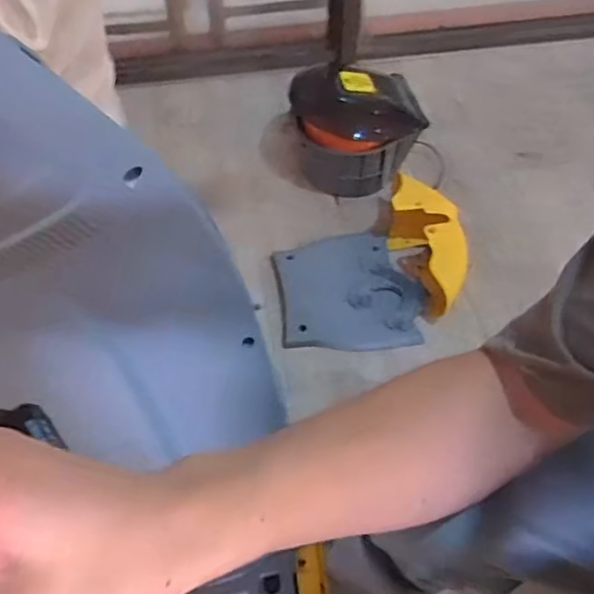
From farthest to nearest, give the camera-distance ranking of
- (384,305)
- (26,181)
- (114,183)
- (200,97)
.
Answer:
(200,97), (384,305), (114,183), (26,181)

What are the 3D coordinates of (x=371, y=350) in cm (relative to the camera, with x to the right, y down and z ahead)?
(13.9, 10.0, 117.6)

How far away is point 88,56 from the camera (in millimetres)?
1315

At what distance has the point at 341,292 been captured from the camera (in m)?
1.257

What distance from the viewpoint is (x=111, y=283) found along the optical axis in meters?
0.471

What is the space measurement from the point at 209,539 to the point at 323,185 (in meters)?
1.264

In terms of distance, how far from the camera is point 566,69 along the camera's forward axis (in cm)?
177.6

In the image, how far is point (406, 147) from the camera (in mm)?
1401

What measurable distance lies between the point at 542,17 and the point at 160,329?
1956 millimetres

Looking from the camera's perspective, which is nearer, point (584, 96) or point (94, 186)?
point (94, 186)

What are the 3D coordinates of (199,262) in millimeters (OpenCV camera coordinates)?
(-79, -28, 503)

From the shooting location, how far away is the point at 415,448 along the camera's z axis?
1.127 ft

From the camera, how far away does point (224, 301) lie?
54.4 cm

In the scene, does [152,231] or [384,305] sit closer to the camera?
[152,231]

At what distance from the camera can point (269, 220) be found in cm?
143.8

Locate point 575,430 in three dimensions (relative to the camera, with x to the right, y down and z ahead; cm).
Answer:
(17.0, 8.1, 38.2)

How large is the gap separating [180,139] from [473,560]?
4.533 ft

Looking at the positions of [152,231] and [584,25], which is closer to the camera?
[152,231]

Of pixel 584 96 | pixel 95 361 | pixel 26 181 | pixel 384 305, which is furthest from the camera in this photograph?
pixel 584 96

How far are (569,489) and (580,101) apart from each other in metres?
1.514

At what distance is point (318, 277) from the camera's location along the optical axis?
1277mm

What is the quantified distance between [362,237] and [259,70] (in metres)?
0.780

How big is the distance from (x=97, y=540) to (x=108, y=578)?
0.014 metres
